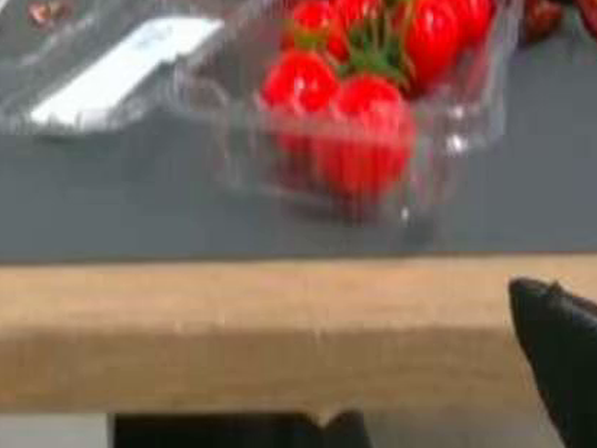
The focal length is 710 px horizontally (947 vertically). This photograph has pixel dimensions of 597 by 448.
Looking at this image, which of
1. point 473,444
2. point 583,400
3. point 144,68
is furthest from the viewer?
point 473,444

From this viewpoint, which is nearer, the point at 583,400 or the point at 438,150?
the point at 583,400

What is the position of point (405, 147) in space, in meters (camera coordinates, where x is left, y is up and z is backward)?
(-0.028, 0.015, -0.207)

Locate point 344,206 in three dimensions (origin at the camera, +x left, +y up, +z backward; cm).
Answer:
(-1.3, 0.4, -22.2)

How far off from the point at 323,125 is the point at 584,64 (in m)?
0.20

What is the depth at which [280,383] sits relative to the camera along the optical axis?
0.628 feet

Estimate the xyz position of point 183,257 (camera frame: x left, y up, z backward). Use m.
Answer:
(0.034, -0.008, -0.206)

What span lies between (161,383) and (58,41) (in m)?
0.20

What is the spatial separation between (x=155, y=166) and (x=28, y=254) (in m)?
0.06

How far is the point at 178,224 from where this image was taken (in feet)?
0.72

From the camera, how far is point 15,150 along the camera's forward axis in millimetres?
250

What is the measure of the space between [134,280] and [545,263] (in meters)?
0.12

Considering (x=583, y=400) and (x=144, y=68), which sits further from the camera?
(x=144, y=68)

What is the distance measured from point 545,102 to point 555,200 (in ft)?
0.27

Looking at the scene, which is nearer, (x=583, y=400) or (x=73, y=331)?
(x=583, y=400)

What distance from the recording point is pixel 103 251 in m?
0.20

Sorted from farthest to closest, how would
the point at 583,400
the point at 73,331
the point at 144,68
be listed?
the point at 144,68
the point at 73,331
the point at 583,400

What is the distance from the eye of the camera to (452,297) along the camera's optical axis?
203mm

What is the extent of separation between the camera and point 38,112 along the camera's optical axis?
27.3cm

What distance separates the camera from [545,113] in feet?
1.01

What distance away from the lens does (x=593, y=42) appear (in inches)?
15.44

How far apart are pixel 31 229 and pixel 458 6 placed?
0.22 meters

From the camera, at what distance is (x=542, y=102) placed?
1.050ft
